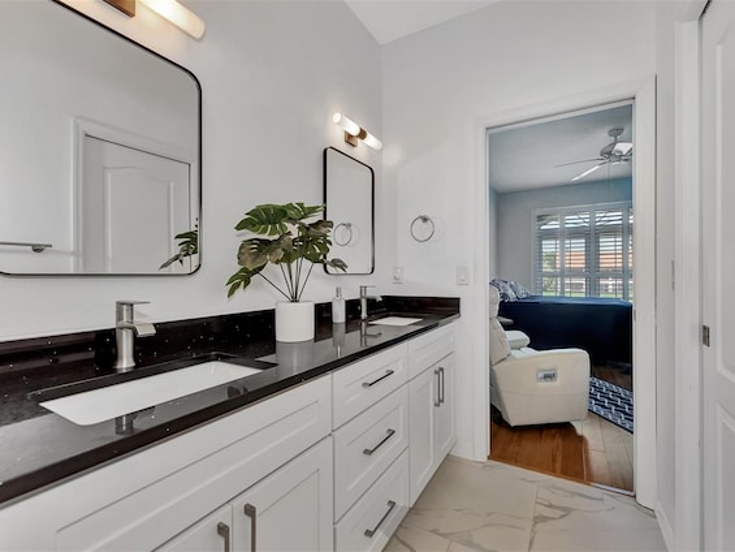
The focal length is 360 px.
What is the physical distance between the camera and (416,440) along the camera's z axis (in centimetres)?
163

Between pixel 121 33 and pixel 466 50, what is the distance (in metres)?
1.87

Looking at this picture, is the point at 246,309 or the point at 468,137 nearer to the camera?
the point at 246,309

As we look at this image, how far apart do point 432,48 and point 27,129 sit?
7.22ft

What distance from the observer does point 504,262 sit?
630 centimetres

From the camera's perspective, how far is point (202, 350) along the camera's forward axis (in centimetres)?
127

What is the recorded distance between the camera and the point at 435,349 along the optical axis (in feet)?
6.17

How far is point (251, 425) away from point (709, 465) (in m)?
1.45

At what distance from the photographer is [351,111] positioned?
7.31ft

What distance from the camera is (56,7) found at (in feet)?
3.35

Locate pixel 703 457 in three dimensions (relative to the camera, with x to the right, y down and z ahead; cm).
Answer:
(116, 63, 118)

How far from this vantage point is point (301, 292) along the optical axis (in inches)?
64.5

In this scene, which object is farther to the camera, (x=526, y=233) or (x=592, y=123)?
(x=526, y=233)

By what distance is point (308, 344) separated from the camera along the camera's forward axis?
1364mm

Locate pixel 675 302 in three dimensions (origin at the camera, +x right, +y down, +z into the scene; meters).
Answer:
(1.17, 0.10, 1.30)

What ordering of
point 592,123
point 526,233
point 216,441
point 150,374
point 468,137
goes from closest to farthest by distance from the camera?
point 216,441
point 150,374
point 468,137
point 592,123
point 526,233

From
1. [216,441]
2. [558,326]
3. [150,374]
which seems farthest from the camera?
[558,326]

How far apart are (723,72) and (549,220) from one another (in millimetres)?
5304

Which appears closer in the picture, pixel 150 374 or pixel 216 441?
pixel 216 441

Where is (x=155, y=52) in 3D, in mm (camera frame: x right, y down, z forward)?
(-705, -745, 1234)

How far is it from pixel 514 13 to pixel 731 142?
1.61 metres

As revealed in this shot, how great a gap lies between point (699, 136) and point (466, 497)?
6.04 feet

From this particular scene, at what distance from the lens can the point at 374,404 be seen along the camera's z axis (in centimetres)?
131
